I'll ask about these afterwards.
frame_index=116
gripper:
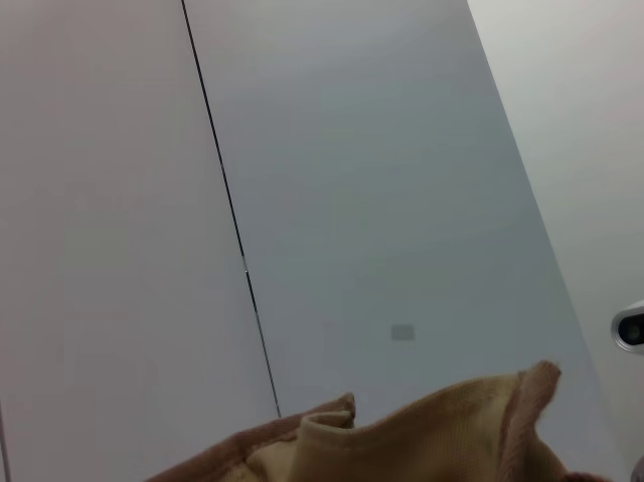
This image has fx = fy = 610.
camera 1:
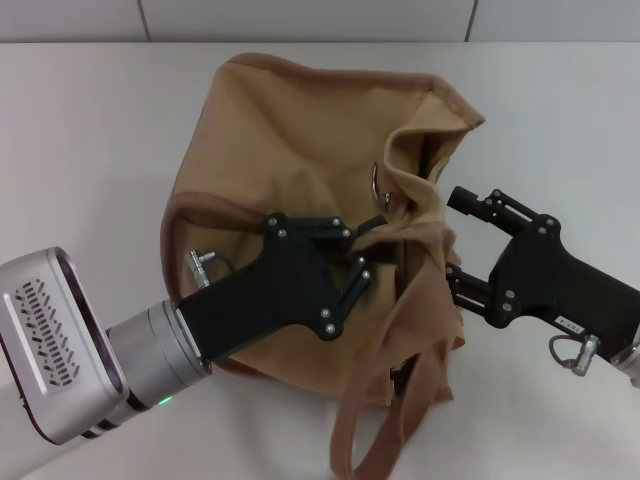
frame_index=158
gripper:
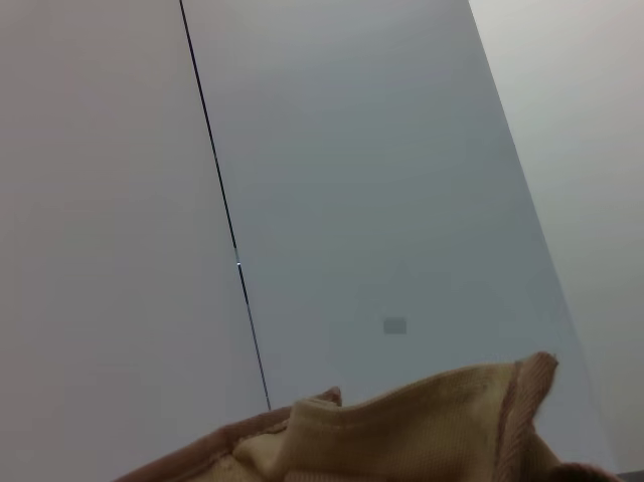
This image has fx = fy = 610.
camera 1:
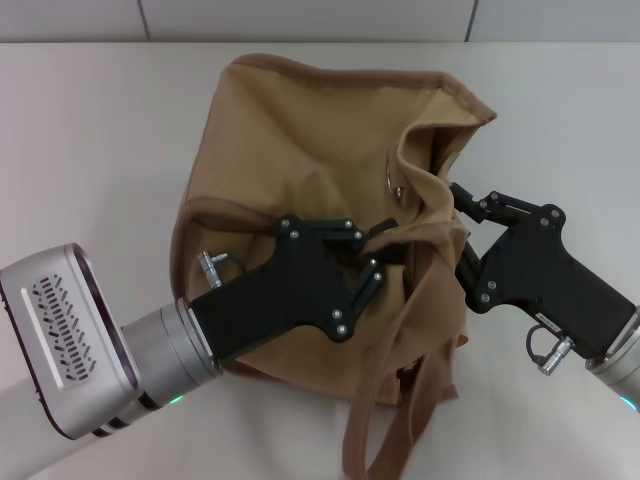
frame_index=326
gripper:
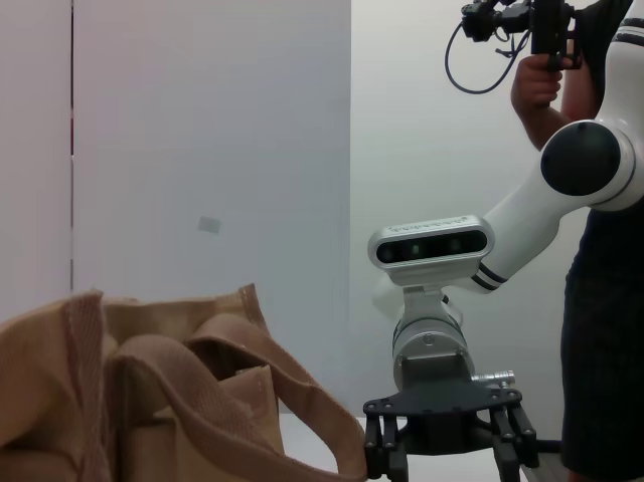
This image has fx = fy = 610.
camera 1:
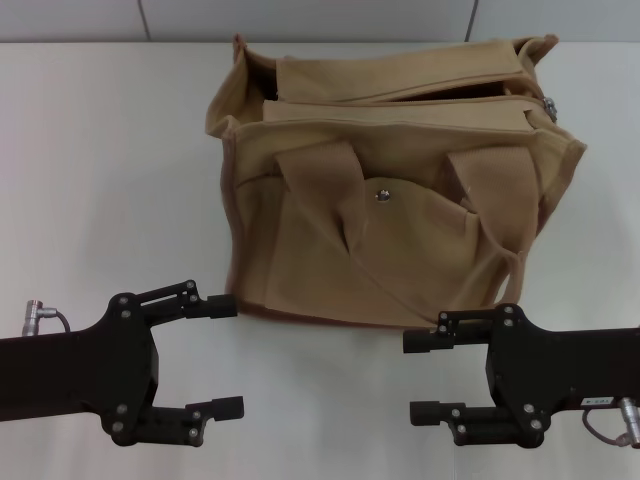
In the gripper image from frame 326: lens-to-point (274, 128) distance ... 834 mm
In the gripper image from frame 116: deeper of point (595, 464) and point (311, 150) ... point (311, 150)
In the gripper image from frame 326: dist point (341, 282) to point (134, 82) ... 394 mm
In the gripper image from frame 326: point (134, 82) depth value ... 843 mm
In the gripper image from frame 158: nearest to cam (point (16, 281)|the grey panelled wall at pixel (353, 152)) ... point (16, 281)
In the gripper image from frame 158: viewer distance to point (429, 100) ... 755 mm
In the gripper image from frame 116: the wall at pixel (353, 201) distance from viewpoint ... 791 mm
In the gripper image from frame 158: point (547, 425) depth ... 665 mm
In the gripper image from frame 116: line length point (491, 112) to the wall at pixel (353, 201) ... 198 mm
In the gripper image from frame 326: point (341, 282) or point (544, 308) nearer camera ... point (341, 282)
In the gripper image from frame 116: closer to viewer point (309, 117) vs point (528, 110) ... point (309, 117)
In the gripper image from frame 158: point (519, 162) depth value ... 710 mm
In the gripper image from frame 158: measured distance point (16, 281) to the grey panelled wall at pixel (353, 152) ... 427 mm
